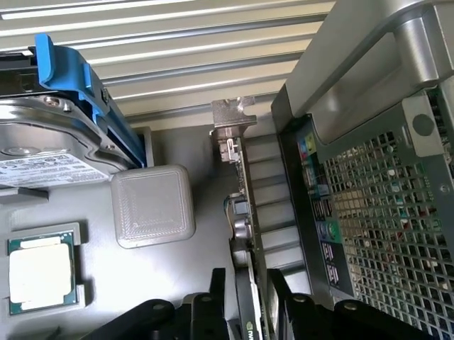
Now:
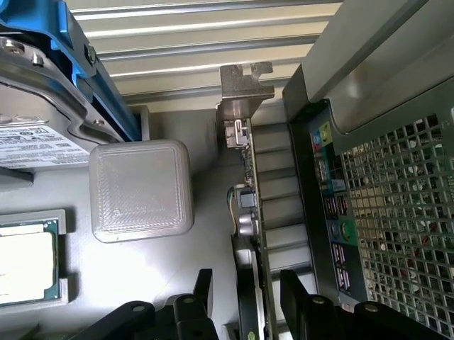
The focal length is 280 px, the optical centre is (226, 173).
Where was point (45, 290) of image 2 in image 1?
[64, 296]
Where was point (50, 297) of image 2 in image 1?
[69, 302]
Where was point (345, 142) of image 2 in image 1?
[327, 152]
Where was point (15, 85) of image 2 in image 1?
[49, 126]
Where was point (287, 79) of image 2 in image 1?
[275, 94]
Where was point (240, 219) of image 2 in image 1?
[236, 225]
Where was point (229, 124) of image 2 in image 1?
[222, 142]
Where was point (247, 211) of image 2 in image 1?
[241, 217]
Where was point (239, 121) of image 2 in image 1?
[231, 140]
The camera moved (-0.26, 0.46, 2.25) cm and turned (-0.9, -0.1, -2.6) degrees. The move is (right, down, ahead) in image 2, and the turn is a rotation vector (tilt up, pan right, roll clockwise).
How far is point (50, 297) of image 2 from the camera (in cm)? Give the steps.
In image 1: (69, 302)
Lens distortion: small
Corrected for the turn = (69, 302) rotated by (0.9, 0.1, 2.6) degrees = (65, 289)
Shift in x = 65 − 50 = 15 px
Pixels from centre = 65 − 226 = -161 px
Depth = (focal length × move right − pixels from centre × move ahead) ÷ shift = (280 × (-0.26) − (-161) × 2.25) ÷ 15 = (-72.8 − (-362.25)) ÷ 15 = 289.45 ÷ 15 = 19.3 cm
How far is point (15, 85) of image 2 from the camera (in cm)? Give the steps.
In image 1: (49, 126)
Lens distortion: small
Corrected for the turn = (49, 126) rotated by (0.9, 0.1, 2.6) degrees = (52, 114)
Shift in x = 52 − 15 = 37 px
Pixels from centre = 52 − 226 = -174 px
Depth = (focal length × move right − pixels from centre × move ahead) ÷ shift = (280 × (-0.26) − (-174) × 2.25) ÷ 37 = (-72.8 − (-391.5)) ÷ 37 = 318.7 ÷ 37 = 8.6 cm
